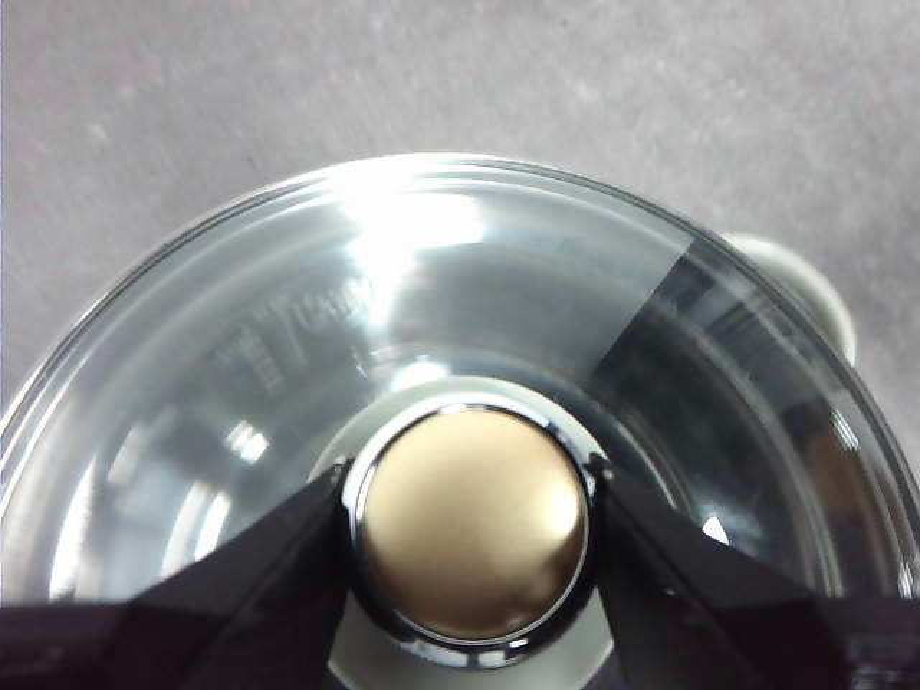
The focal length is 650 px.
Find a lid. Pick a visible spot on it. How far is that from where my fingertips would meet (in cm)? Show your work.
Where the fingertips would meet: pixel (470, 477), depth ≈ 13.3 cm
Lid: pixel (362, 283), depth ≈ 19.3 cm
Ahead = object depth − fingertip depth = 19.3 − 13.3 = 6.0 cm
Right of the fingertips ≈ -3.2 cm
Down from the fingertips ≈ -4.5 cm
Distance = √(ahead² + right² + down²) = √(6.0² + (-3.2)² + (-4.5)²) = 8.2 cm
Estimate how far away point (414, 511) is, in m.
0.105
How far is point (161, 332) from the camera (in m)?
0.177
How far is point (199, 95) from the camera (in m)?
0.394
